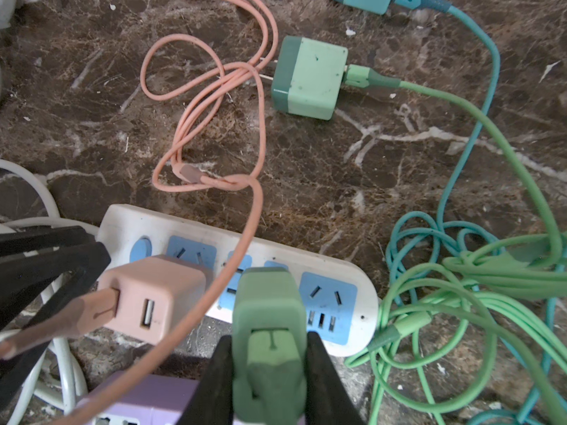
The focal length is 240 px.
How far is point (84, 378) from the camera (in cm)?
19.0
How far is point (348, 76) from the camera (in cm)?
16.2
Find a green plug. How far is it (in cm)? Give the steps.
Location: (269, 313)
Endpoints: (232, 346), (306, 346)
Apparent span = 306 - 232 = 74 px
True span ~ 2.4 cm
Distance from the camera = focal length * true span / apparent span = 240 * 2.4 / 74 = 7.8 cm
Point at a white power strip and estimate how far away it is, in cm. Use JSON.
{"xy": [130, 223], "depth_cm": 16.3}
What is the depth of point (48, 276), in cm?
12.1
